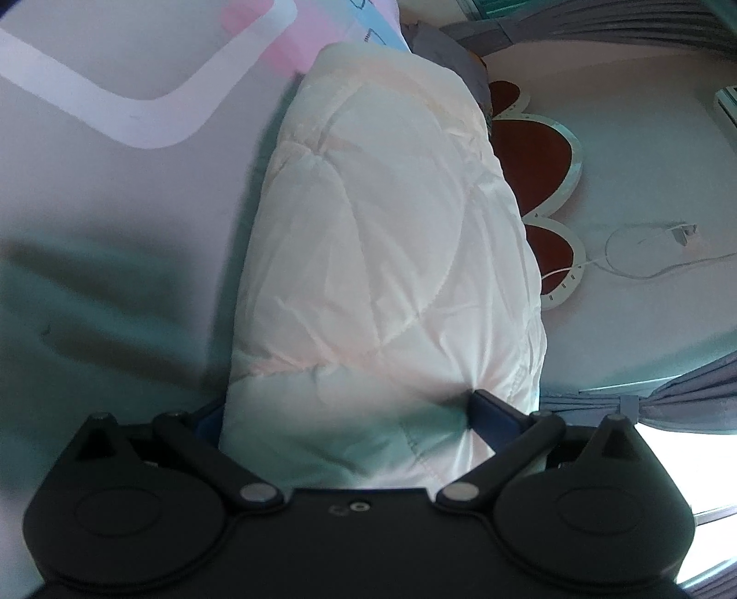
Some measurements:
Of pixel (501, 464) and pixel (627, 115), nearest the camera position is pixel (501, 464).
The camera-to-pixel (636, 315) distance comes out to 94.2 cm.
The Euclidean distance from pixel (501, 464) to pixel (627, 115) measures 189.2 cm.
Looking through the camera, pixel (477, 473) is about 7.0 cm away.
